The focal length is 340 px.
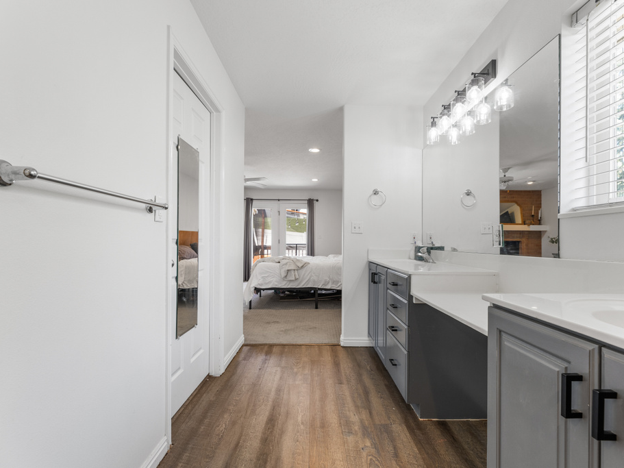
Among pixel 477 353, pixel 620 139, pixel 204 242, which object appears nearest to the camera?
pixel 620 139

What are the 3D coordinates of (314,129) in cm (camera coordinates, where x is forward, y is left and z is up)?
(415, -4, 128)

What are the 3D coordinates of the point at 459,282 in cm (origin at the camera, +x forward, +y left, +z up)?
(204, -91, -30)

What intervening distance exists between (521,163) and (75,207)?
2.01 meters

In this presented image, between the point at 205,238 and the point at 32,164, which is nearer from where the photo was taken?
the point at 32,164

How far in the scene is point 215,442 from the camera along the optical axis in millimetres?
1725

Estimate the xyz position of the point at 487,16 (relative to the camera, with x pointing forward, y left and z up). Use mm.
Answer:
(2009, -1067, 1320)

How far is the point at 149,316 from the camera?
1492mm

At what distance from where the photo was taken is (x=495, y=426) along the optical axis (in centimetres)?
98

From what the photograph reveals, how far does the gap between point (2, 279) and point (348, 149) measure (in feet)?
9.56

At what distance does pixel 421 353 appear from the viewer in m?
1.93

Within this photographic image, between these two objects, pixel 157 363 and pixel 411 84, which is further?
pixel 411 84

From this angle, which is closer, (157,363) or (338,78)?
(157,363)

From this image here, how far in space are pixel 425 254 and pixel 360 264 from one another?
2.12 ft

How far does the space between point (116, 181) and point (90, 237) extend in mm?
243

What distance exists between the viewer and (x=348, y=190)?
3.32 m

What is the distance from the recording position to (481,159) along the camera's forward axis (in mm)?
2255

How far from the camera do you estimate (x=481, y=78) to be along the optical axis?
211 centimetres

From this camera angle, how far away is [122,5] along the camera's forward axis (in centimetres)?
127

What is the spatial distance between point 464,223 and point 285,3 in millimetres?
1871

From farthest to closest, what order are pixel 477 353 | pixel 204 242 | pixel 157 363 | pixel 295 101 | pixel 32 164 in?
pixel 295 101 → pixel 204 242 → pixel 477 353 → pixel 157 363 → pixel 32 164

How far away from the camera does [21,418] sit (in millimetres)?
857

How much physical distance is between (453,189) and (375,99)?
1.21 m
